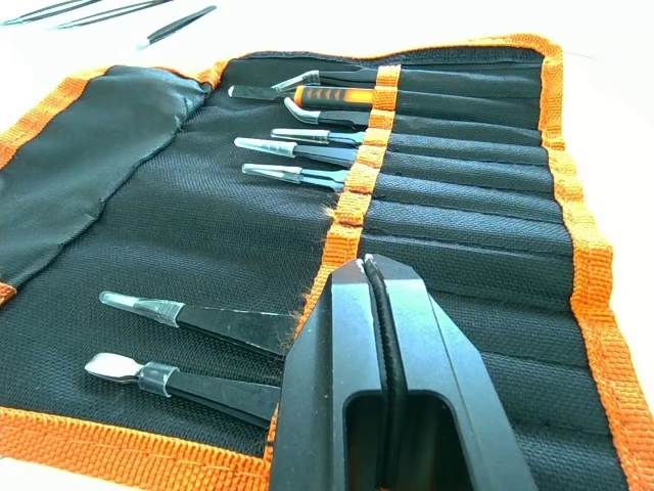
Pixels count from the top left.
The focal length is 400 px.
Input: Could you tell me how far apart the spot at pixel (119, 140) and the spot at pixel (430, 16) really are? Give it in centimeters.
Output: about 21.7 centimeters
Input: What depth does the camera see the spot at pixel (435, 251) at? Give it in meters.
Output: about 0.125 meters
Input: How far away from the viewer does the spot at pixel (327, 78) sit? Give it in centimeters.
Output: about 19.7 centimeters
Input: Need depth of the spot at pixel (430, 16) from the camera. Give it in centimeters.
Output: about 26.9 centimeters
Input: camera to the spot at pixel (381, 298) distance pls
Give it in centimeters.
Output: about 7.2 centimeters
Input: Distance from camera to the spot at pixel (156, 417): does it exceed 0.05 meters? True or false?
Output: true
